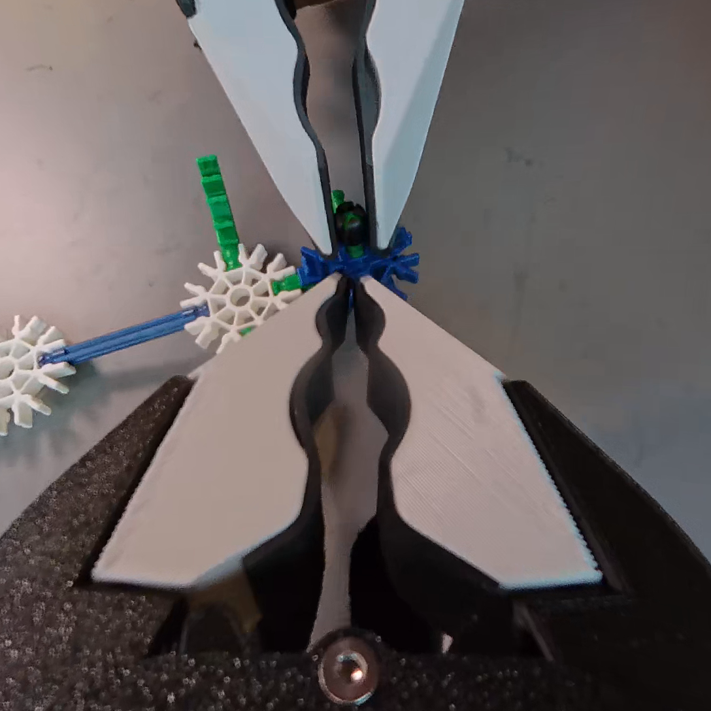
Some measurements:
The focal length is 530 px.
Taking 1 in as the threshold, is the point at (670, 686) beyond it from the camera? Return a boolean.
true

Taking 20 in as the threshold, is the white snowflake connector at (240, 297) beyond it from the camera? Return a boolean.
false

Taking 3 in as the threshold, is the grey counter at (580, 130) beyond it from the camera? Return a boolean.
true

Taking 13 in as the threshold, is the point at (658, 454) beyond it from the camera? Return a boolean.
false

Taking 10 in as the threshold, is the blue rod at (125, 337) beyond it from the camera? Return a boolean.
false

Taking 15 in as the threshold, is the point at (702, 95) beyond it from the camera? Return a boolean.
false

